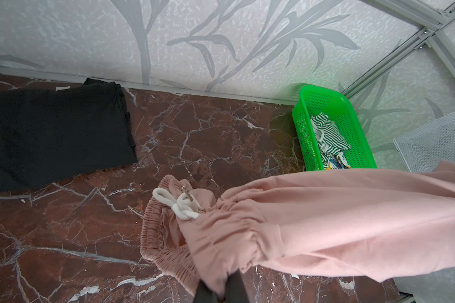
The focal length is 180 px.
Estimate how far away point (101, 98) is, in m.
0.45
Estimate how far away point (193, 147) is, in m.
0.53
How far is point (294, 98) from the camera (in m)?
0.76
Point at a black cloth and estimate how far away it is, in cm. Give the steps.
Position in the image: (60, 134)
Opposite edges: (53, 90), (64, 178)
Span in the image = sqrt((64 - 53)^2 + (178 - 90)^2) = 89 px
Physical span ≈ 18.9 cm
Depth = focal length * physical span / span in the image = 180 * 18.9 / 89 = 38.2 cm
